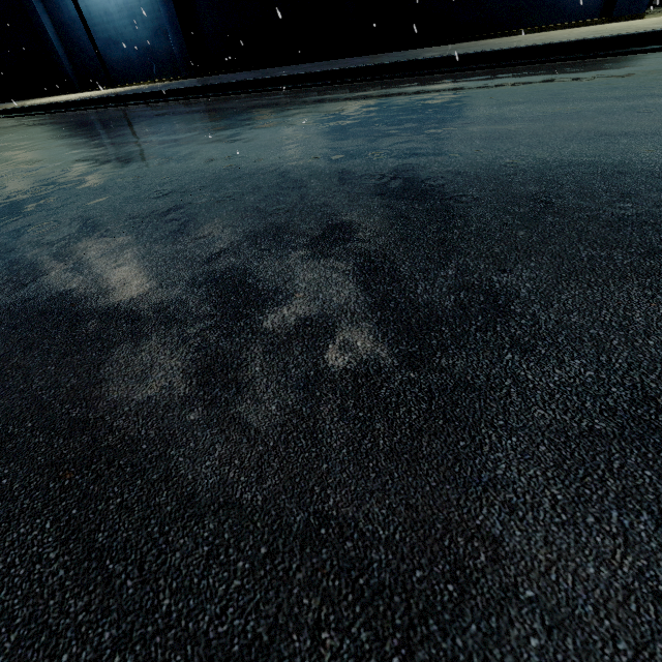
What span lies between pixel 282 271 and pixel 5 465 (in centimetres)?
121

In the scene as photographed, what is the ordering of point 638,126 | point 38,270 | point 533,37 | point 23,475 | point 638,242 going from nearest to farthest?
point 23,475 < point 638,242 < point 38,270 < point 638,126 < point 533,37

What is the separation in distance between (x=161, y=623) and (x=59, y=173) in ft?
17.1

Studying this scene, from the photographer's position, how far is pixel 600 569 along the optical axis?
65 centimetres

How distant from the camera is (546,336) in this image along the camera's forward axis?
1123mm

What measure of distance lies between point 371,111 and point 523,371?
16.5ft

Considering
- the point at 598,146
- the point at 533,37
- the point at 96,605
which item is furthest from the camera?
the point at 533,37

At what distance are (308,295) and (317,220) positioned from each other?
31.8 inches

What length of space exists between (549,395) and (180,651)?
1.06 metres

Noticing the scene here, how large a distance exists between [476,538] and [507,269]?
3.68 feet

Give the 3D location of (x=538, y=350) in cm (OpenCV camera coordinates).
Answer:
(68, 6, 108)

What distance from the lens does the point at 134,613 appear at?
68 cm

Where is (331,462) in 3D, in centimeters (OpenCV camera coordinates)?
(0, 35, 88)

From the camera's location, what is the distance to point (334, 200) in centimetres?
231

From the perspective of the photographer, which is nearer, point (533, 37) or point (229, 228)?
point (229, 228)

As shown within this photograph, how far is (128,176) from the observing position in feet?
11.6

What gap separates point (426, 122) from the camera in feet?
12.5

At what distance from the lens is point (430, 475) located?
823mm

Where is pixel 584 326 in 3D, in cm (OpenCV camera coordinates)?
(87, -2, 114)

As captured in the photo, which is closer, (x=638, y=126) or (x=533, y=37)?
(x=638, y=126)

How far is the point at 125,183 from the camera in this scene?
3334mm

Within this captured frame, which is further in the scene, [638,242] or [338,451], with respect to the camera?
[638,242]

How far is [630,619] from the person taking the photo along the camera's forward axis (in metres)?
0.59
